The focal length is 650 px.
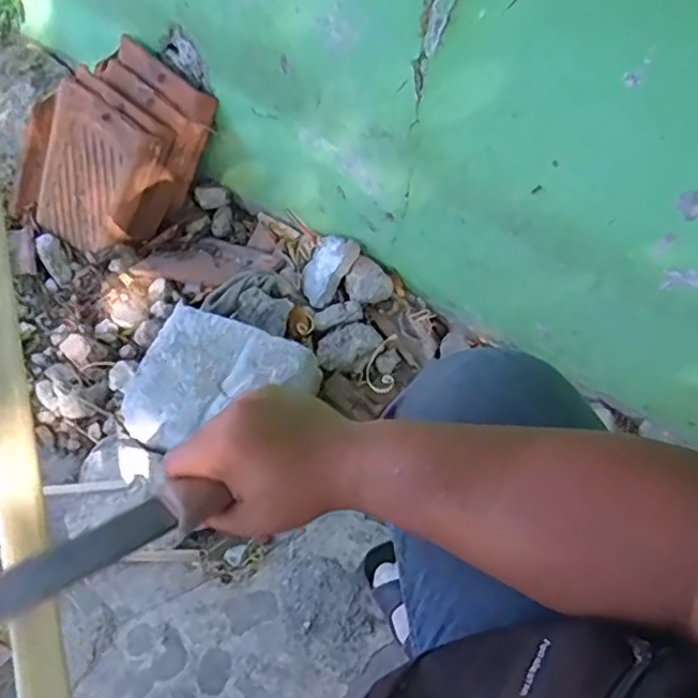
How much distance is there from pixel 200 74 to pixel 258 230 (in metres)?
0.249

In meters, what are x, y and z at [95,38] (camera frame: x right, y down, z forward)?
(-0.394, -0.484, 1.012)

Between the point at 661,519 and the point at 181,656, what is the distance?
24.49 inches

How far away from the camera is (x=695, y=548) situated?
33.0 cm

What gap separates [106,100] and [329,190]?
340 millimetres

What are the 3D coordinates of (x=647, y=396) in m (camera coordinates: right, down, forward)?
(0.385, 0.062, 0.839)

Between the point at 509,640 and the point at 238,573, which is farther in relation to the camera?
the point at 238,573

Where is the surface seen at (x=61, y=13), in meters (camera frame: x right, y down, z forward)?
(-0.451, -0.527, 1.021)

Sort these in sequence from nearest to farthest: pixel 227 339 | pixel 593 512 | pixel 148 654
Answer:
1. pixel 593 512
2. pixel 148 654
3. pixel 227 339

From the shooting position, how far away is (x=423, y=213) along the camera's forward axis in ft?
2.763

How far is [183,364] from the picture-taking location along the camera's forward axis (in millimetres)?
869

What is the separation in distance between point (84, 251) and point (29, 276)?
9.5cm

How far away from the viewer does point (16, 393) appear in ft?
1.306

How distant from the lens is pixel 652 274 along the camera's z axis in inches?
27.73

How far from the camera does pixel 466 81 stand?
664 mm

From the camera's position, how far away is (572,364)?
34.63 inches

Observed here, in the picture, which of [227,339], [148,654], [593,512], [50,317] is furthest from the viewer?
[50,317]

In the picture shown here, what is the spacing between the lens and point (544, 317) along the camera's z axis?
842 mm

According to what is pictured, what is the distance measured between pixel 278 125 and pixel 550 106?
409 millimetres

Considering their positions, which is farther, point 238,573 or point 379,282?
point 379,282

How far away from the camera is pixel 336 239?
974mm

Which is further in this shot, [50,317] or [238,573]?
[50,317]

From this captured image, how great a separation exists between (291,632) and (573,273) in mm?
539
